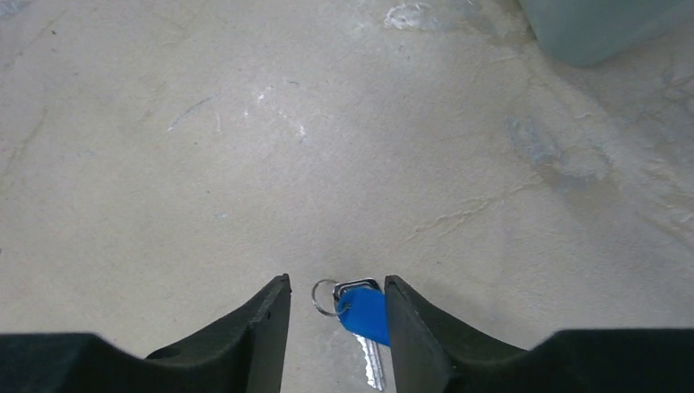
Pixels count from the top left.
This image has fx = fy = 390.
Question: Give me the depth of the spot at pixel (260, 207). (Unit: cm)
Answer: 19.7 cm, roughly.

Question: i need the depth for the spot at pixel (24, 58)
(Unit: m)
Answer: Approximately 0.233 m.

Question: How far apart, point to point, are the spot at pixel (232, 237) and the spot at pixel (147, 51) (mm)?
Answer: Approximately 114 mm.

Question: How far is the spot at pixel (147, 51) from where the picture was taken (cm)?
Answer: It's about 21.4 cm away.

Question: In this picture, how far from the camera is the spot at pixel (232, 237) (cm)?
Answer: That's 20.0 cm.

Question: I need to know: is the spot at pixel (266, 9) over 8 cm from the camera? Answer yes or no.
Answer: yes

